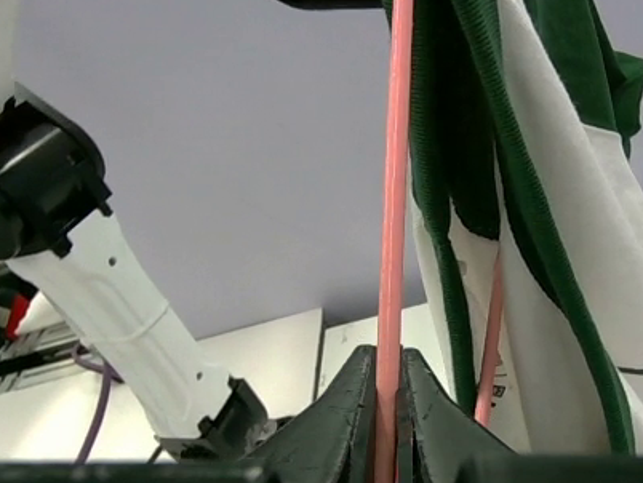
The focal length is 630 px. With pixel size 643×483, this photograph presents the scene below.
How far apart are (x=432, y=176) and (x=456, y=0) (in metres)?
0.046

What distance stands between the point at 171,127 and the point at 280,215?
159 millimetres

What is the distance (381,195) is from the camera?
2.460 ft

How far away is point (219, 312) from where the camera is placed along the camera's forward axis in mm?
870

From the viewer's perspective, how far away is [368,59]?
663 millimetres

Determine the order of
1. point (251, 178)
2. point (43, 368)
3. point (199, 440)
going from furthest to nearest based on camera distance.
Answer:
1. point (43, 368)
2. point (251, 178)
3. point (199, 440)

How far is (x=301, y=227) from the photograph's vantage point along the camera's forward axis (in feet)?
2.576

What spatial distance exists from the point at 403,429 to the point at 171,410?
1.448 ft

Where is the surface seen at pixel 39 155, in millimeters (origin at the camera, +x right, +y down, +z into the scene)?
(-178, -54, 421)

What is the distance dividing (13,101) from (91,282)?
0.411ft

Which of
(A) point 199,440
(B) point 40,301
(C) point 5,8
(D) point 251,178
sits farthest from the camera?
(B) point 40,301

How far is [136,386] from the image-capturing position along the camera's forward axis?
50.1 cm

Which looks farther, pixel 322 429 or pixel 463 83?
pixel 463 83

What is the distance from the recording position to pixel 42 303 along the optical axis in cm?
112.0

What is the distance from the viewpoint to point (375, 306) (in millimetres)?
843

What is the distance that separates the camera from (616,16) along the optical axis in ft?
2.033

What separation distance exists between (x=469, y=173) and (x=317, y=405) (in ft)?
0.301

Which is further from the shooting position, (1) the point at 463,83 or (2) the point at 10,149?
(2) the point at 10,149

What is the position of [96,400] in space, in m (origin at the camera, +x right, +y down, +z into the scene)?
(-0.300, 0.215, 0.870)

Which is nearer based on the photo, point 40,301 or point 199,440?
point 199,440

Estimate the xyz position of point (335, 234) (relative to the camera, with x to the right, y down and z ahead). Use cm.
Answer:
(1.8, -0.8, 78.6)

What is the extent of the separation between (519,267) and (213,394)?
0.409 meters

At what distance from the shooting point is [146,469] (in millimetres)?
34
